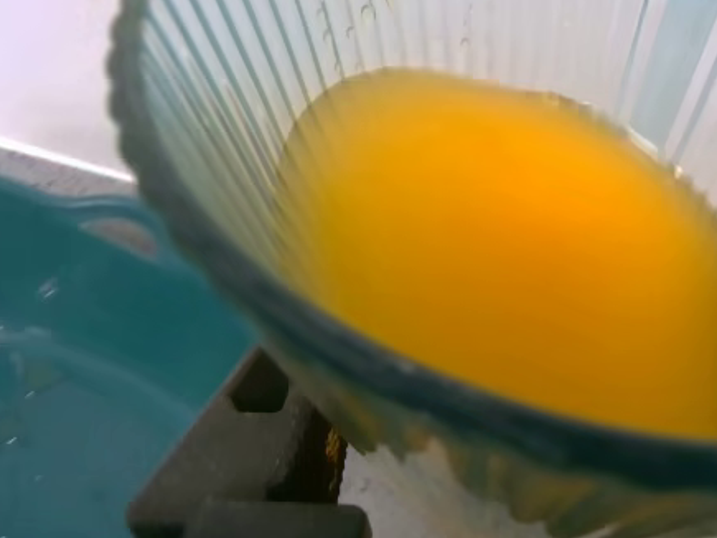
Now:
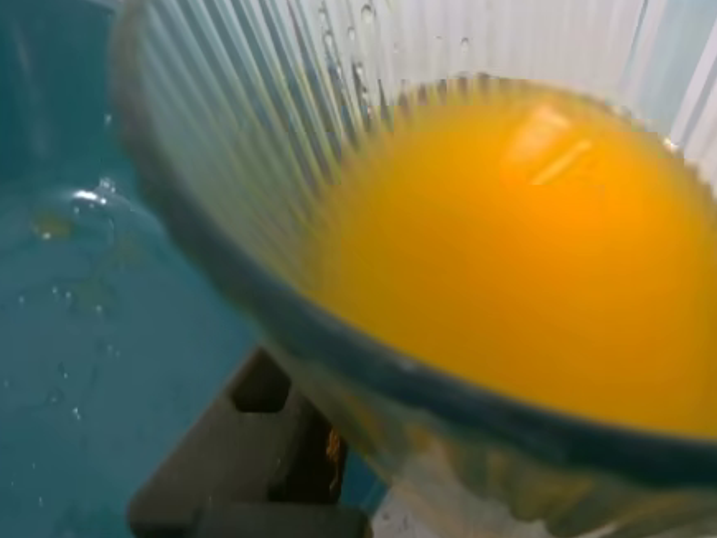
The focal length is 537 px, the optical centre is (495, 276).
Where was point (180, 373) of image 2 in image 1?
[97, 481]
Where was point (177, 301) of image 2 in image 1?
[86, 414]
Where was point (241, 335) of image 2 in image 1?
[153, 429]
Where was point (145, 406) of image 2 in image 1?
[65, 521]
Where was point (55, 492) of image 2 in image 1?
out of view
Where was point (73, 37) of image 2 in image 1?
out of view
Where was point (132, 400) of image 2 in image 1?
[51, 518]
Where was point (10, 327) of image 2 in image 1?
out of view
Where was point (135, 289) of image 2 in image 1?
[45, 414]
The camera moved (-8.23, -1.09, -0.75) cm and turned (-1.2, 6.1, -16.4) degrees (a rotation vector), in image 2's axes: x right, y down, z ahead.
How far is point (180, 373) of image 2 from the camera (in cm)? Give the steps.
In image 1: (97, 481)
Lens distortion: small
With the camera's turn undone = (97, 481) rotated by (1.2, -6.1, 16.4) degrees = (-42, 348)
Parallax in x = -42 - 180 = -222 px
Pixels from centre = -42 - 495 = -537 px
Depth = (focal length * move right - pixels from centre * move ahead) / parallax = (537 * (-8.23) - (-537) * (-0.75)) / (-222) = (-4419.51 - 402.75) / (-222) = -4822.26 / (-222) = 21.7 cm
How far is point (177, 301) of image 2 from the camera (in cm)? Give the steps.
In image 1: (86, 414)
Lens distortion: small
With the camera's turn undone = (86, 414) rotated by (1.2, -6.1, 16.4) degrees = (-35, 274)
Parallax in x = -35 - 177 = -212 px
Pixels from centre = -35 - 495 = -530 px
Depth = (focal length * move right - pixels from centre * move ahead) / parallax = (537 * (-8.23) - (-530) * (-0.75)) / (-212) = (-4419.51 - 397.5) / (-212) = -4817.01 / (-212) = 22.7 cm
